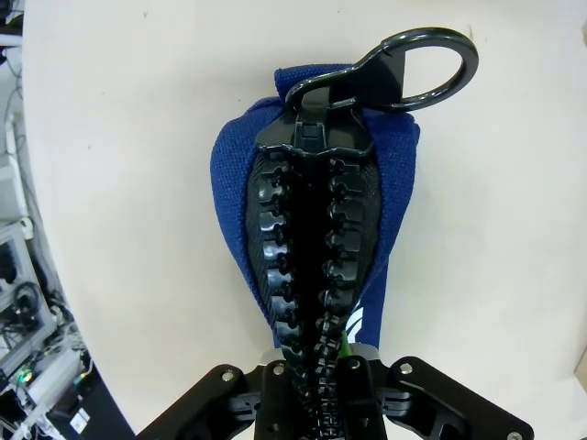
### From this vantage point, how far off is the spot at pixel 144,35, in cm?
16.6

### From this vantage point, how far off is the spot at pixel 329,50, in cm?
15.9

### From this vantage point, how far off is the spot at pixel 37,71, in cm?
18.1

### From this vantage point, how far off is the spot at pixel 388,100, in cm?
11.2

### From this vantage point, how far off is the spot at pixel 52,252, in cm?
23.7

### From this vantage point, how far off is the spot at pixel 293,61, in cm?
16.4

